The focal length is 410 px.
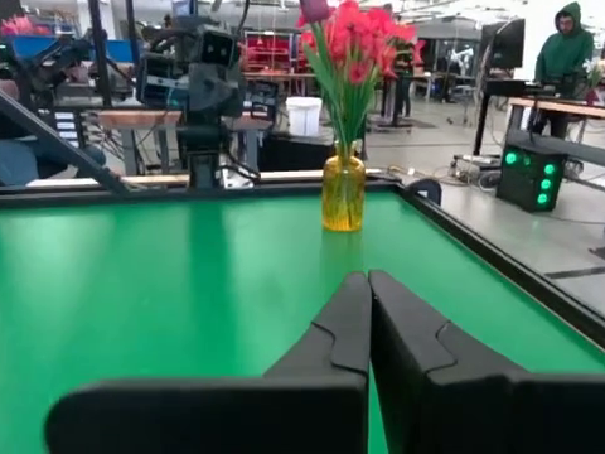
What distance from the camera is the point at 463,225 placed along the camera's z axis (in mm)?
604

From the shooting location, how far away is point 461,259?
535 millimetres

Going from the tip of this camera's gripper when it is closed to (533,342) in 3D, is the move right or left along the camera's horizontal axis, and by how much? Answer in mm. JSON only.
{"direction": "right", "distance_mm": 201}

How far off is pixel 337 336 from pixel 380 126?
6275 mm

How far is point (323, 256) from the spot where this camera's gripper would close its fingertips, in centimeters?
43.1

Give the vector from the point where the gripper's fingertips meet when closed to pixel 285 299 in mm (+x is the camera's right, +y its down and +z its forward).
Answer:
(-33, 60, 331)

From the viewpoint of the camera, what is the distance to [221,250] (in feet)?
1.811

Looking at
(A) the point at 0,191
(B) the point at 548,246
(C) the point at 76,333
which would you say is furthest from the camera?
(B) the point at 548,246

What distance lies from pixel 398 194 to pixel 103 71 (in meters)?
1.779

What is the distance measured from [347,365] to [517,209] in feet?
11.863

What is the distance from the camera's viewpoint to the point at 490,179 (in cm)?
376.7

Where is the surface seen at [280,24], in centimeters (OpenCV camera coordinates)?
(-26.4, -247.7, 498.3)

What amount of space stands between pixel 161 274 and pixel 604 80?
387.5 centimetres

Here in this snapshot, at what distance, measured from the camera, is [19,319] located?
40.2 cm

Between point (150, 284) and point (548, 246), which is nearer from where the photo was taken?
point (150, 284)

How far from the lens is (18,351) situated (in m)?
0.359

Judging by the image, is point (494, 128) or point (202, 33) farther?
point (494, 128)

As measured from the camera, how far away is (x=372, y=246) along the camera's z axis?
571mm

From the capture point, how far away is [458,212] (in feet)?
10.415

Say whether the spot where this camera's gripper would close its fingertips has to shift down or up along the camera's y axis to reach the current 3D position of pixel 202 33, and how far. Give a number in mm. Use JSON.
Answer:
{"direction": "up", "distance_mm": 276}

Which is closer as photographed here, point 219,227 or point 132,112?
point 219,227

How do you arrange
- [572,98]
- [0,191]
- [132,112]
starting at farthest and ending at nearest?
[572,98], [132,112], [0,191]

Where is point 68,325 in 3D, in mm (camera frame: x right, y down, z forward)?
(-219, 93, 392)

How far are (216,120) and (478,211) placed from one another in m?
2.950

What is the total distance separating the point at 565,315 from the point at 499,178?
3.478 meters

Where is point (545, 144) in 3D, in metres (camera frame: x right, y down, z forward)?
(1.971, -0.669, 3.213)

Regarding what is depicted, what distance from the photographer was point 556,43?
10.662 feet
